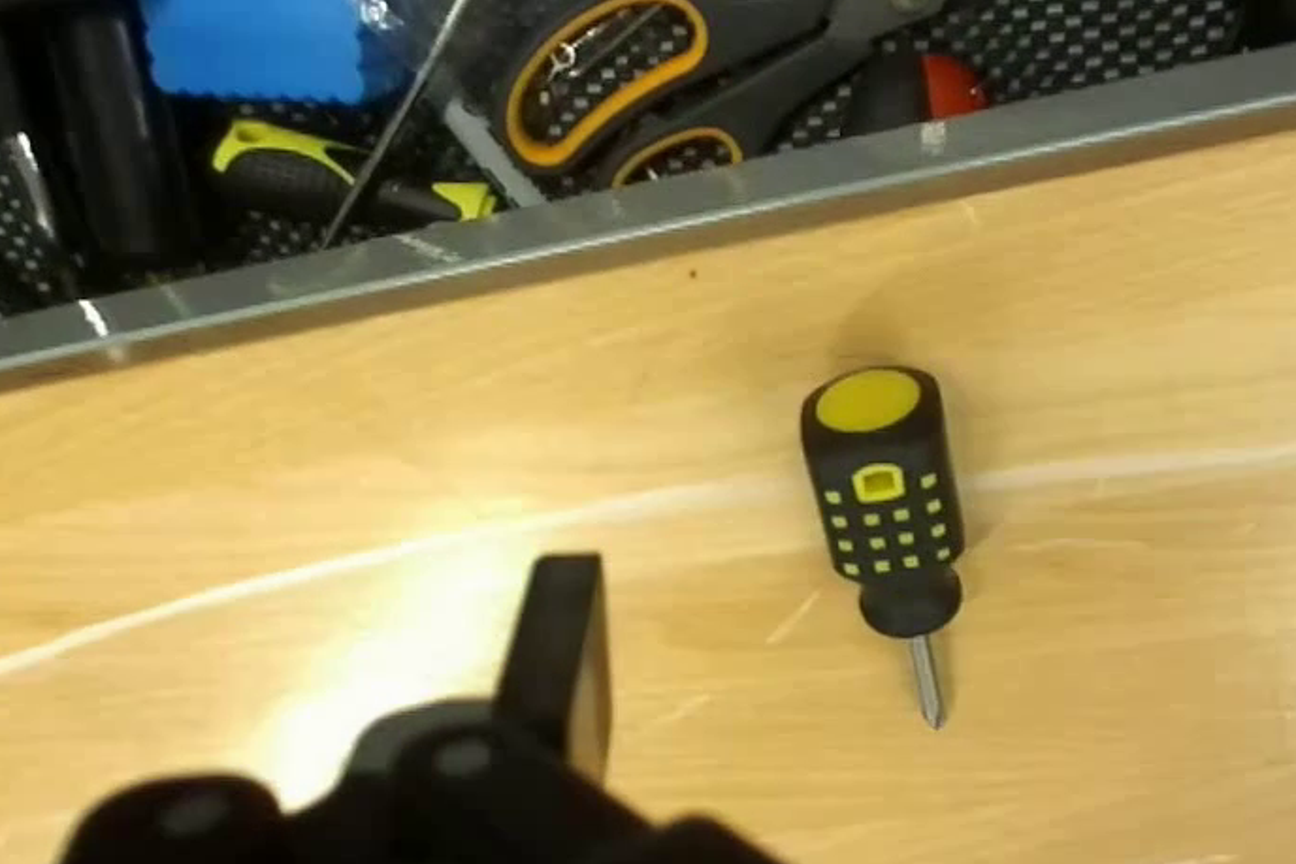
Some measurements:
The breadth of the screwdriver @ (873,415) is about 1.3 inches.
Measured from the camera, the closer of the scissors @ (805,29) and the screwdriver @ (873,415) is the screwdriver.
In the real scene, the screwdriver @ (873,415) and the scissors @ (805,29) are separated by 6.2 inches, point to point.
